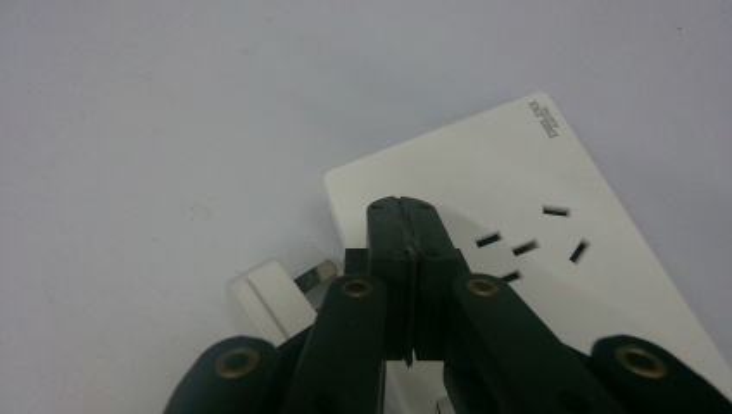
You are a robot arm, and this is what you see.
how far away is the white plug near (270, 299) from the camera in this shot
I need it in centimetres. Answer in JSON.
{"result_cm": 10.6}

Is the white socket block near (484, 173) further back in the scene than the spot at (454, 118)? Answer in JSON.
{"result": false}

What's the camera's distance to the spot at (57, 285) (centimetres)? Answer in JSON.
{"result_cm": 15.1}

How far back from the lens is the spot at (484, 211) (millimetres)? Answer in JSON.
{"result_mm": 117}

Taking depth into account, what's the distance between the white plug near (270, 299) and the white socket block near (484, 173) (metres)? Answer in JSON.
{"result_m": 0.077}

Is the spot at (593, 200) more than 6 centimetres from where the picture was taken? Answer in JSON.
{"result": true}

